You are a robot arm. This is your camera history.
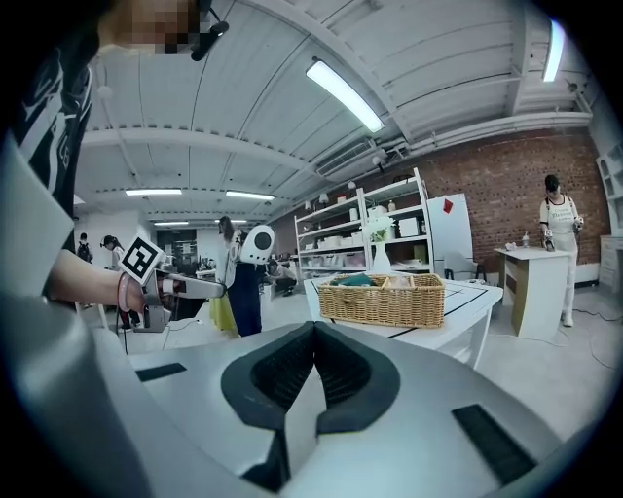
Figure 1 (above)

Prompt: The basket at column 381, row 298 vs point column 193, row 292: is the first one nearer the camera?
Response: No.

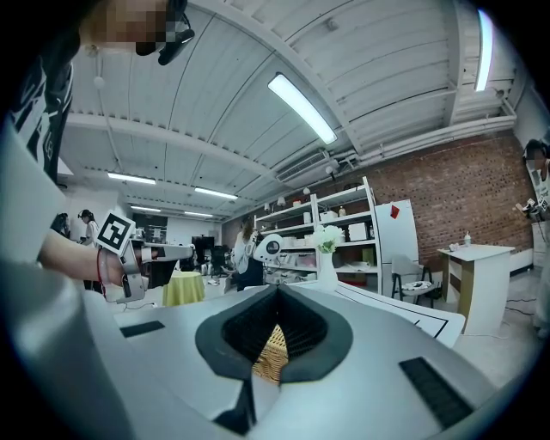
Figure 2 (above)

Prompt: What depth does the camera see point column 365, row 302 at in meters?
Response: 0.42 m.

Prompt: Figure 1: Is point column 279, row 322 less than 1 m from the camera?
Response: No.

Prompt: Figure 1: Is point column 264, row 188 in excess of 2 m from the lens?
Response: Yes.

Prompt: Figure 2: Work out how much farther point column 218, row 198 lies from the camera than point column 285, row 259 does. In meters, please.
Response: 1.70 m.

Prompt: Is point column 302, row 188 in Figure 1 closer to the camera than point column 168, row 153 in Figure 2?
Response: No.

